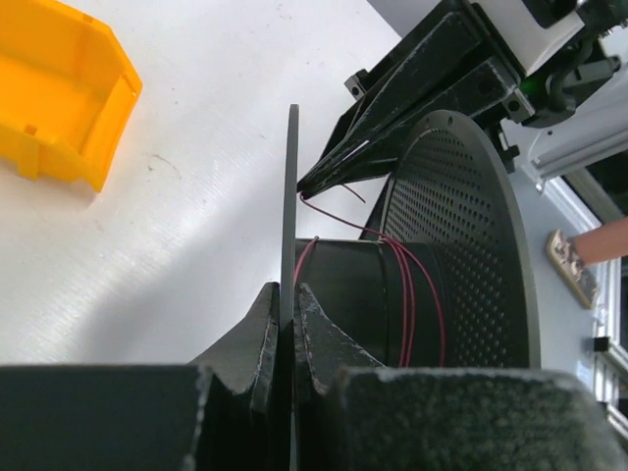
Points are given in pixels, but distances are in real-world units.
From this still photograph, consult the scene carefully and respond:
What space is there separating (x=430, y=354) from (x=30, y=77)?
40.5 centimetres

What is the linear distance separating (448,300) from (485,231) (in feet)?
0.10

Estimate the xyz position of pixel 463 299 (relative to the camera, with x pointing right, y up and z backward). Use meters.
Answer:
(0.050, -0.022, -0.144)

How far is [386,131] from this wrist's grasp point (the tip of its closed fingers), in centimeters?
13.3

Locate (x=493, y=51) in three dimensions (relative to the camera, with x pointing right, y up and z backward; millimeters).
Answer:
(94, 96, -227)

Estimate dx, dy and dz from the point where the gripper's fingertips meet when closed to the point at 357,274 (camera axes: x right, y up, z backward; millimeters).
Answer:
(25, 5, -20)

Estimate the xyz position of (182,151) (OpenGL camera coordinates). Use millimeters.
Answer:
(-136, 86, -431)

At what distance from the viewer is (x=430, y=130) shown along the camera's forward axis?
0.18 meters

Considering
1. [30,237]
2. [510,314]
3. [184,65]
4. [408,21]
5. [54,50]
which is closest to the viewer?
[510,314]

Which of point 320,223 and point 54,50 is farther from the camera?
point 320,223

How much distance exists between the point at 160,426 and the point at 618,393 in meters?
0.95

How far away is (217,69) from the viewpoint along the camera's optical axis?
49.1cm

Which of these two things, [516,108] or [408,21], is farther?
[408,21]

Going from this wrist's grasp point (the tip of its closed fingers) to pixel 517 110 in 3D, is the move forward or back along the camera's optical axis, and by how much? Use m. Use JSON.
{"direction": "forward", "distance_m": 0.096}

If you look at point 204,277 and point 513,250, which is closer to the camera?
point 513,250

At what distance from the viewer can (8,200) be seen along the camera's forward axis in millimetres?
330

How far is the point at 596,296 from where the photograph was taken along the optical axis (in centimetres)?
81.8

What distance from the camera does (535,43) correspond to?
0.22 metres

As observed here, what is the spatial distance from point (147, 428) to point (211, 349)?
5.7 centimetres

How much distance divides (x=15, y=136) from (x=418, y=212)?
0.28m

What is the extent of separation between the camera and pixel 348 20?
670mm

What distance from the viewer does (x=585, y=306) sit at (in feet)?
2.61

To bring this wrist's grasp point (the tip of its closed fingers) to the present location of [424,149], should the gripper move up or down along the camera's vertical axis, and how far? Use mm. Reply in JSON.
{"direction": "up", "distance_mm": 57}

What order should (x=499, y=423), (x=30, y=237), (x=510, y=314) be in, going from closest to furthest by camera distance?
(x=499, y=423), (x=510, y=314), (x=30, y=237)

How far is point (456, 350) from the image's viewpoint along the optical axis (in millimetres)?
147

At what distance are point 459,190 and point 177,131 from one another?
0.35m

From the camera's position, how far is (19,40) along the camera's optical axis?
34.8cm
